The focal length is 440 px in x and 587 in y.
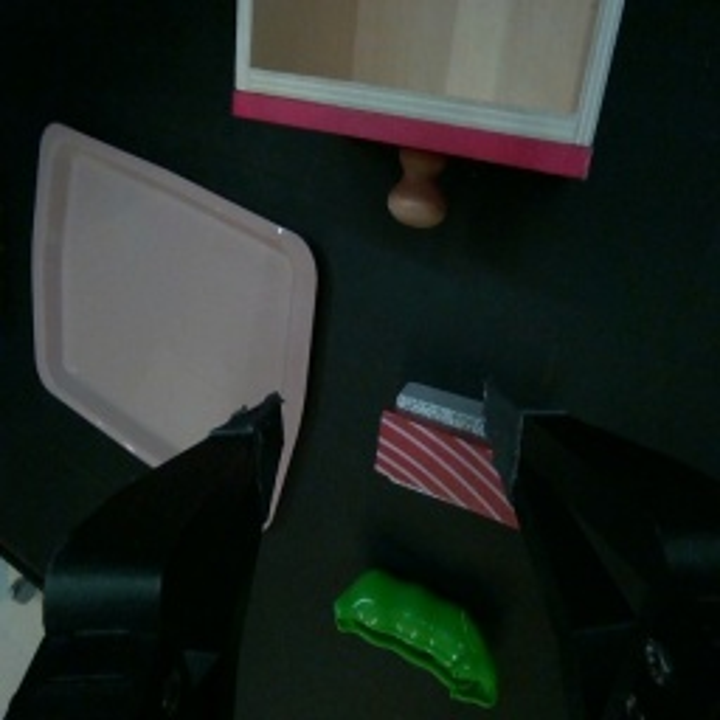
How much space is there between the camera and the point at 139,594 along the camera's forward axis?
7.0cm

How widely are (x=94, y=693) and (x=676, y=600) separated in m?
0.09

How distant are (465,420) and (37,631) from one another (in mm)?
435

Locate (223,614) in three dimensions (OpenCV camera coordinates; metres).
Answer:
(-0.032, 0.045, 0.104)

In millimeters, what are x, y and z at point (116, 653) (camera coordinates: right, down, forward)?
(-38, 34, 68)

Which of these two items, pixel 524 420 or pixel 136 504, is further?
pixel 524 420

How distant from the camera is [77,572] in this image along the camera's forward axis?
70 mm

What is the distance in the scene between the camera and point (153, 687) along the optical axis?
6.7cm

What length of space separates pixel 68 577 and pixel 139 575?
0.01m

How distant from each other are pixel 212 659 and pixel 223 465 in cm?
3.4

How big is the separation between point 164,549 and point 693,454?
21.2 centimetres

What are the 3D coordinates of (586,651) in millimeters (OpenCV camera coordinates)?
(52, 49, 99)

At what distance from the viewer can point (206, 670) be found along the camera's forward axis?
0.10 metres

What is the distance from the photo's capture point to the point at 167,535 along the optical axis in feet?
0.24

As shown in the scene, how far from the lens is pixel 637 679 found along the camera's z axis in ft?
0.26

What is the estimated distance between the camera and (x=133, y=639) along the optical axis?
0.229 ft

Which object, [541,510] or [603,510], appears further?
[541,510]

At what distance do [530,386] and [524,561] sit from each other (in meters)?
0.07

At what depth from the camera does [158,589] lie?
70mm

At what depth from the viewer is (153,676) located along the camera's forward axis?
67 millimetres

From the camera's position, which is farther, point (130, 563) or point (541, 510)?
point (541, 510)
